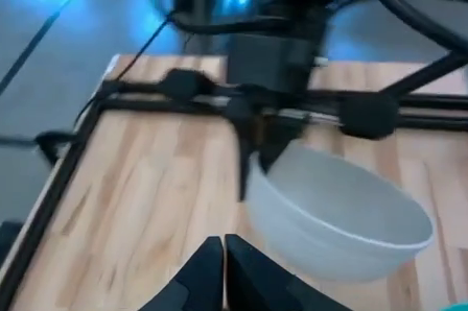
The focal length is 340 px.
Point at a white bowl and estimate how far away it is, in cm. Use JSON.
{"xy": [322, 204], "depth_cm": 31.8}
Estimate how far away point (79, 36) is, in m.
2.416
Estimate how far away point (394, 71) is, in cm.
69.6
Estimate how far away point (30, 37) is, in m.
2.489
